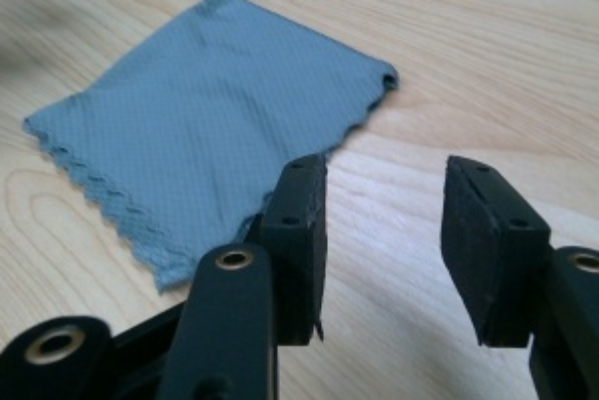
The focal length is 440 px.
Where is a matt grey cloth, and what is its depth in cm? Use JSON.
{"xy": [238, 93], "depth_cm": 19.6}
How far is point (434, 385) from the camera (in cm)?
11.8
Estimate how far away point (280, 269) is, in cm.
7.4
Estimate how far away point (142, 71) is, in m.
0.210
